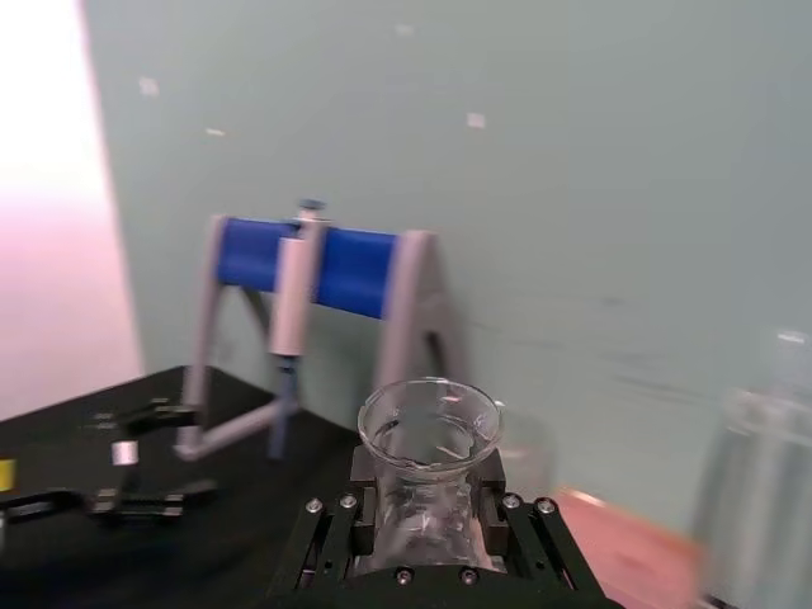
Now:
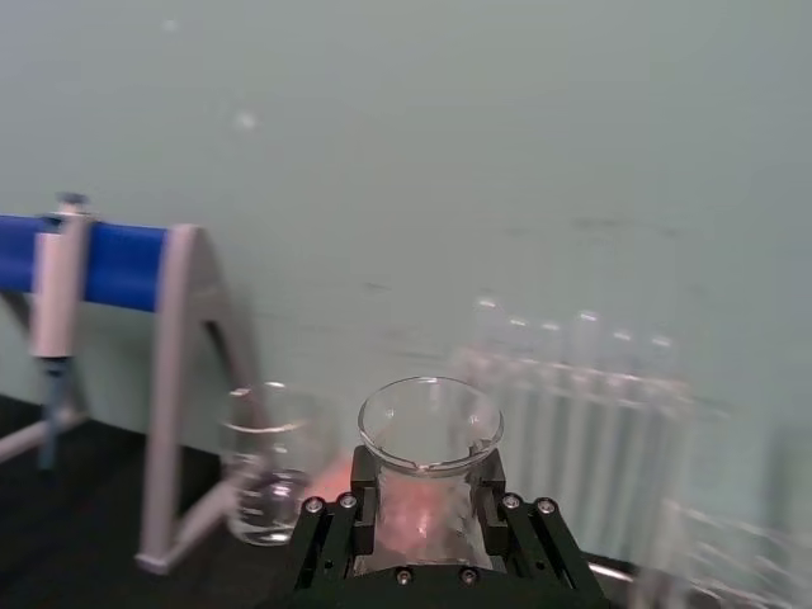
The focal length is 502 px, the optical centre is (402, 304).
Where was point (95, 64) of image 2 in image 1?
[334, 77]
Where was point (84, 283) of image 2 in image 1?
[317, 286]
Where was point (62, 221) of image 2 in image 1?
[302, 227]
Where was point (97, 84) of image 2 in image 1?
[334, 96]
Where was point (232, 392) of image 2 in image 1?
hidden
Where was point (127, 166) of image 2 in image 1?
[356, 173]
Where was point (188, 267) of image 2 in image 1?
[417, 273]
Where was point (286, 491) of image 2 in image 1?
hidden
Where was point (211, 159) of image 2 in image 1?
[438, 162]
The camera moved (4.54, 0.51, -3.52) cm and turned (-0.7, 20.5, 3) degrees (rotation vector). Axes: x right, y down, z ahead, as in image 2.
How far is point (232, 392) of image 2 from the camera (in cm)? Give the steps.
Match in image 1: hidden, so can't triangulate
Depth ≈ 46.9 cm
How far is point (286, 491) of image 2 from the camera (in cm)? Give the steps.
Match in image 1: hidden, so can't triangulate
Depth ≈ 42.3 cm
